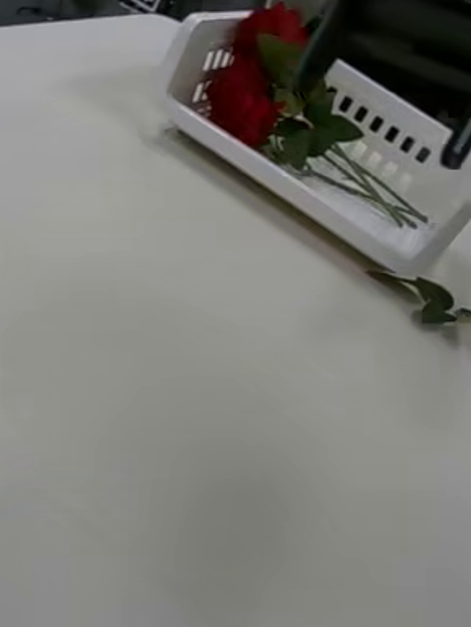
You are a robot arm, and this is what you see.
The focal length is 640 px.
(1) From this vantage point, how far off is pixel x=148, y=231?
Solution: From the lens, pixel x=148, y=231 is about 56.5 cm away.
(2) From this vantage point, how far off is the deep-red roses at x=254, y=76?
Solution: From the lens, the deep-red roses at x=254, y=76 is about 73.9 cm away.
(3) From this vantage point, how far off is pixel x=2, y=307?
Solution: From the lens, pixel x=2, y=307 is about 41.8 cm away.
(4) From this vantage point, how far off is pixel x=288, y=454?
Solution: From the lens, pixel x=288, y=454 is about 43.3 cm away.
